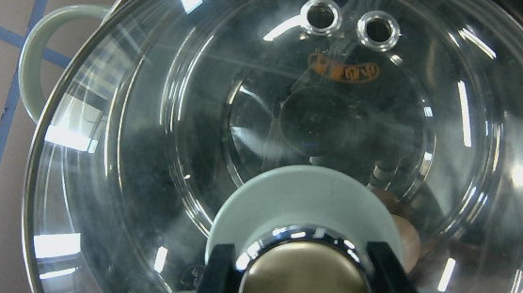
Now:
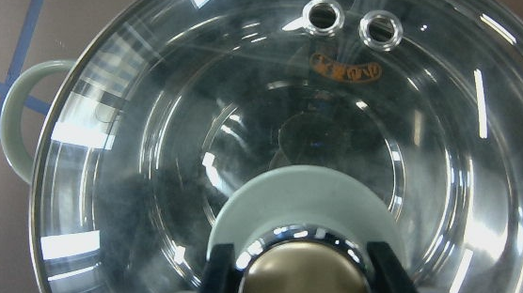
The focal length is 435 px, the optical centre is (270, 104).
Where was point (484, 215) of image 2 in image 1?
[520, 166]
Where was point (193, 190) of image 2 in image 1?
[216, 144]
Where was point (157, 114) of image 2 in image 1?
[179, 59]
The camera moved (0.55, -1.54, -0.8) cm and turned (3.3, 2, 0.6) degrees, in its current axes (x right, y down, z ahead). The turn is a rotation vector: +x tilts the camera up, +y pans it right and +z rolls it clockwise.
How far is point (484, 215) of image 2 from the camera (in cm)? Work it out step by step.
Match in image 1: (520, 166)
Lens distortion: small
With the camera's turn undone = (520, 166) rotated by (-3.3, -2, -0.6) degrees = (503, 188)
Parallax in y = 188 - 215 = -27 px
Pixels from centre = 188 - 104 = 84 px
Depth = (focal length × move down - pixels from centre × move ahead) / parallax = (435 × (-1.54) - 84 × (-0.8)) / (-27) = (-669.9 - (-67.2)) / (-27) = -602.7 / (-27) = 22.3 cm
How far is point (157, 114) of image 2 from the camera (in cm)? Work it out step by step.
Match in image 1: (179, 59)
Lens distortion: small
With the camera's turn undone = (179, 59) rotated by (-3.3, -2, -0.6) degrees = (163, 85)
Parallax in y = 85 - 114 = -29 px
Pixels from centre = 85 - 104 = -19 px
Depth = (focal length × move down - pixels from centre × move ahead) / parallax = (435 × (-1.54) - (-19) × (-0.8)) / (-29) = (-669.9 - 15.2) / (-29) = -685.1 / (-29) = 23.6 cm
